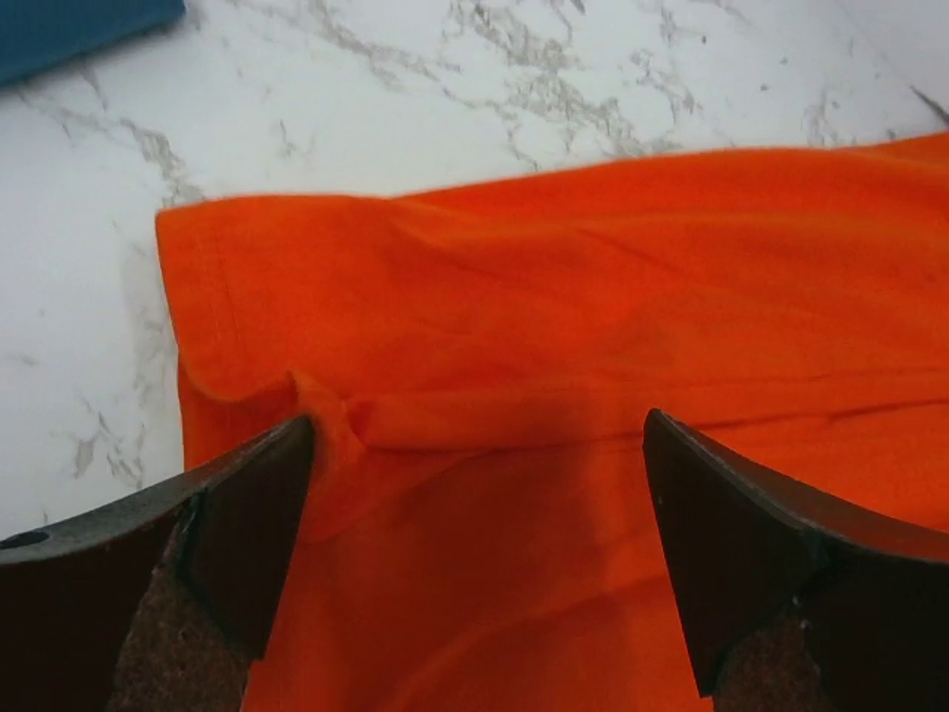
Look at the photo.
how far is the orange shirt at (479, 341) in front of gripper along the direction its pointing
~4.6 cm
